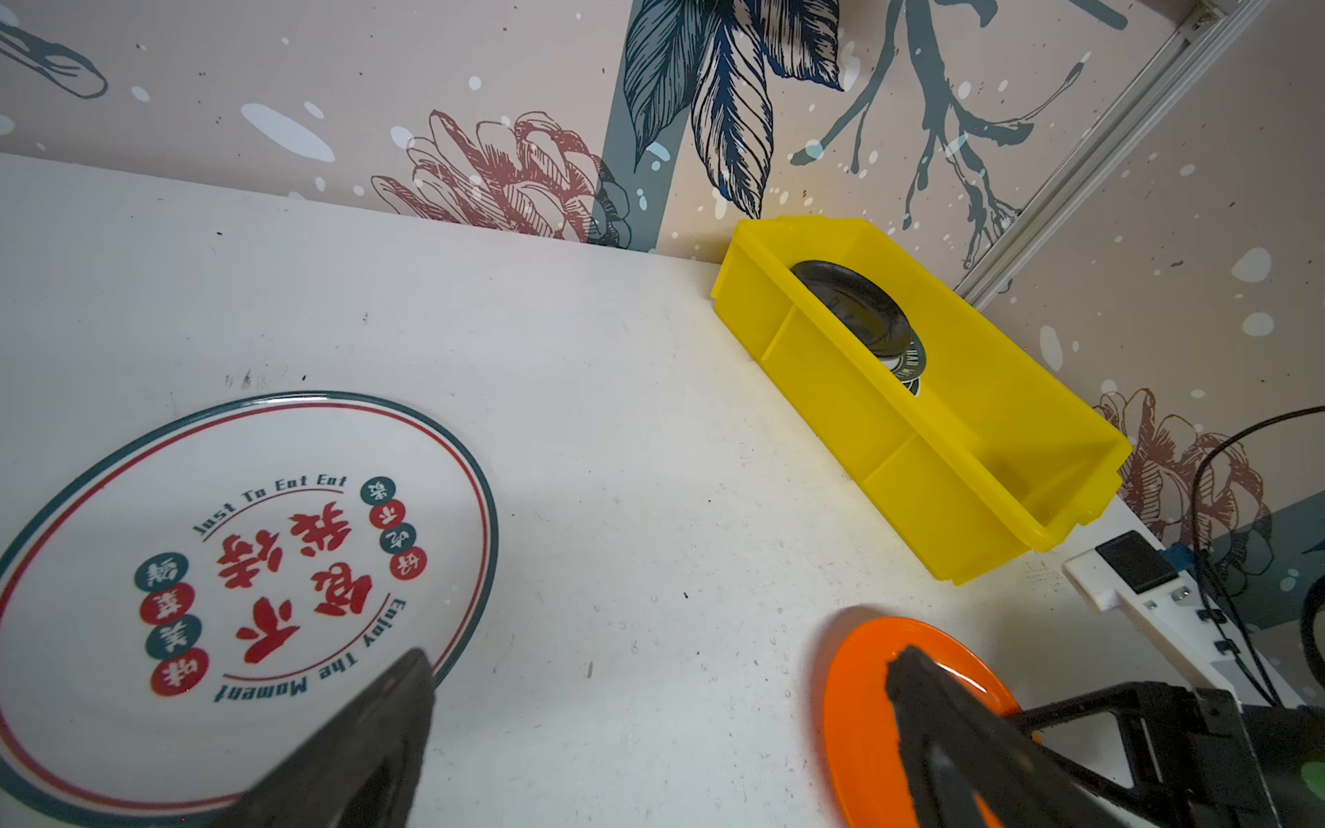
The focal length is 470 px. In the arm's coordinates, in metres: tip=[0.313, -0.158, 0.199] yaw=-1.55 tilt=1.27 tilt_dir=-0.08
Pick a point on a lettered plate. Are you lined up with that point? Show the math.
Lettered plate: at (250, 566)
Spot straight below the gripper: (528, 807)
Gap right in the image ≈ -0.158 m
Gap up in the image ≈ 0.084 m
Image right, in the arm's axes = (cos(yaw), sin(yaw)) = (cos(-1.55), sin(-1.55)) = (0.021, -1.000)
Image up, in the arm's axes = (-sin(yaw), cos(yaw)) = (1.000, 0.021)
Move = gap right * image right + gap up * image up = -0.158 * (0.021, -1.000) + 0.084 * (1.000, 0.021) = (0.081, 0.160) m
New position = tip + move = (0.313, -0.158) + (0.081, 0.160) = (0.394, 0.002) m
Length of the move = sqrt(0.081^2 + 0.160^2) = 0.179 m
Lined up (within 0.02 m)? 0.179 >= 0.02, so no
